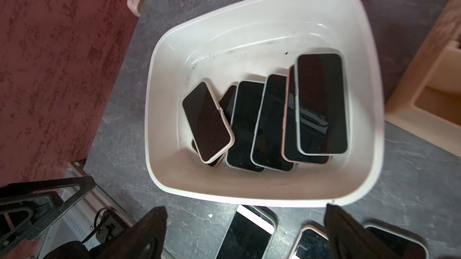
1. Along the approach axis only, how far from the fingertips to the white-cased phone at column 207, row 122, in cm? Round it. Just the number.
23
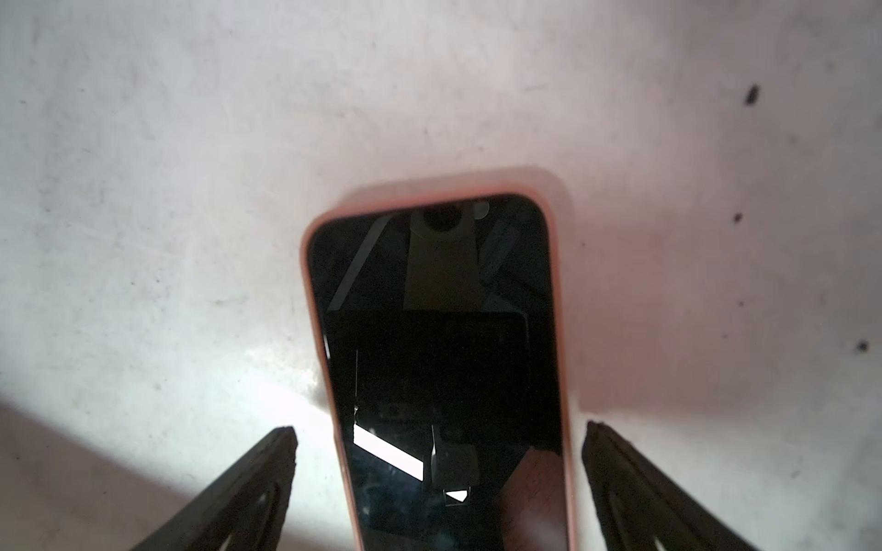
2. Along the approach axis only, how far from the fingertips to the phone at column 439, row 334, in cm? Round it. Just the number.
2
